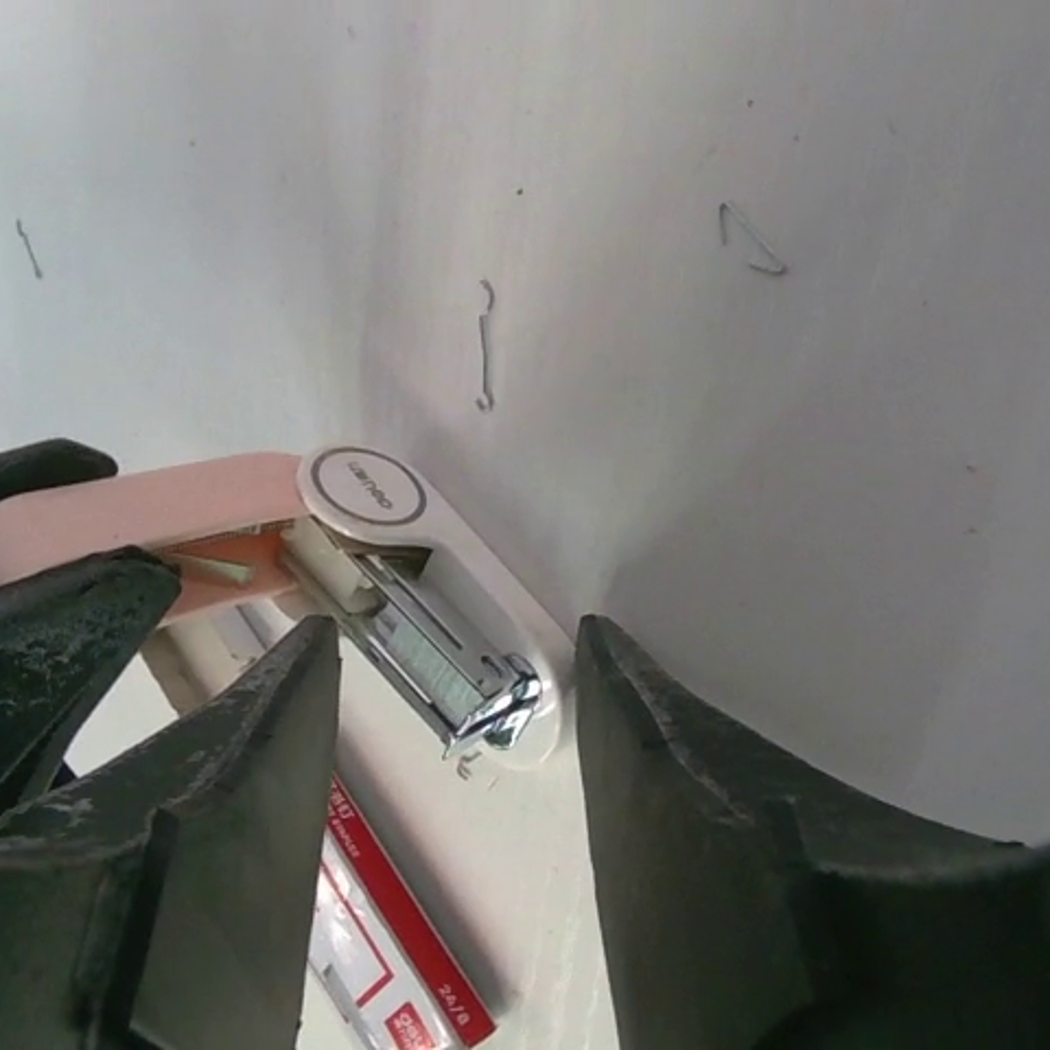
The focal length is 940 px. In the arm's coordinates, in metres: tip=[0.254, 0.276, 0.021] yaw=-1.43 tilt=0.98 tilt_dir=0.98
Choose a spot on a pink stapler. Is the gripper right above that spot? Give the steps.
Pink stapler: pixel (327, 526)
Spot straight below the gripper: (455, 633)
Offset right in the picture ≈ -0.015 m
Offset up in the picture ≈ 0.017 m
Picture right, in the arm's axes = (cos(yaw), sin(yaw)) = (cos(-1.43), sin(-1.43)) = (0.140, -0.990)
Picture up, in the arm's axes = (-sin(yaw), cos(yaw)) = (0.990, 0.140)
Move = offset right × picture right + offset up × picture up = -0.015 × (0.140, -0.990) + 0.017 × (0.990, 0.140) = (0.015, 0.017) m
New position = tip + move = (0.254, 0.276) + (0.015, 0.017) = (0.269, 0.293) m
Distance to move = √(0.015² + 0.017²) = 0.023 m
Lined up (within 0.02 m)? 0.023 ≥ 0.02, so no
